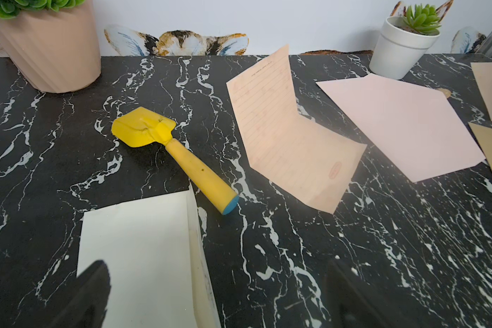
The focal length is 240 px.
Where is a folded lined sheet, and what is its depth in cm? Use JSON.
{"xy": [287, 136], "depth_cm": 33.8}
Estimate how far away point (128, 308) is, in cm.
18.9
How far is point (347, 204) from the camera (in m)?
0.269
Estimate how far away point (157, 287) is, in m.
0.200
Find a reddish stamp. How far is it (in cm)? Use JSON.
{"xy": [335, 170], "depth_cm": 30.1}
